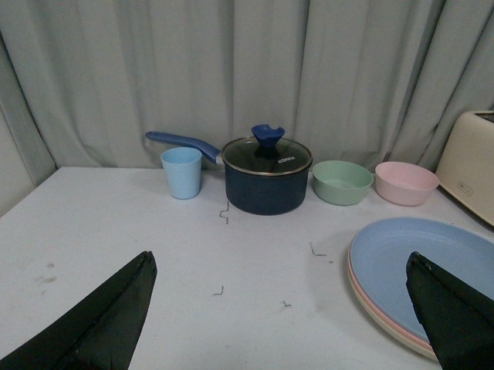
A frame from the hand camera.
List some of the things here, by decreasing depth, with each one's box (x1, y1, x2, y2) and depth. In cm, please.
pink bowl: [375, 162, 439, 206], 66.3 cm
green bowl: [313, 160, 374, 206], 66.1 cm
cream toaster: [436, 111, 494, 226], 58.5 cm
gray curtain: [0, 0, 494, 170], 58.2 cm
light blue cup: [161, 147, 202, 200], 55.2 cm
dark blue saucepan: [146, 125, 313, 215], 50.4 cm
blue plate: [349, 218, 494, 342], 46.1 cm

